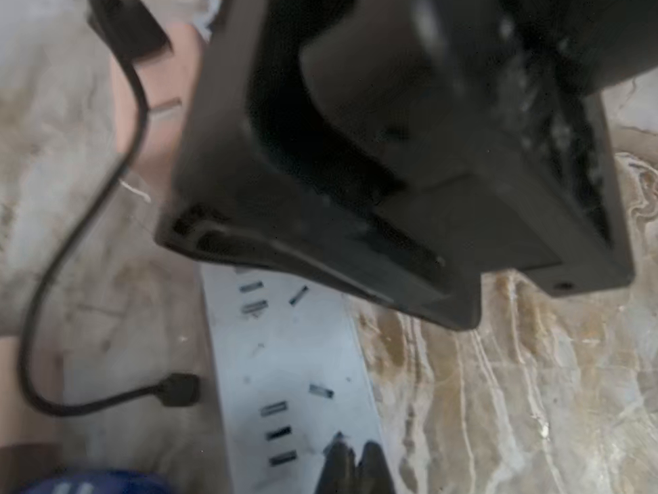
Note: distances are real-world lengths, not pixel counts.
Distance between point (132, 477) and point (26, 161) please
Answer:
13.5 centimeters
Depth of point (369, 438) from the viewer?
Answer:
15.5 centimeters
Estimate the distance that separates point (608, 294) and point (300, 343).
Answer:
11.7 centimeters
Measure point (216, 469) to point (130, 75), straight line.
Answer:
11.7 centimeters
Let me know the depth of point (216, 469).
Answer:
15.9 centimeters
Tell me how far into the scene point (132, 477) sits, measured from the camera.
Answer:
14.2 centimeters
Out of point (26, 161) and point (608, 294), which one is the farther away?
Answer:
point (26, 161)
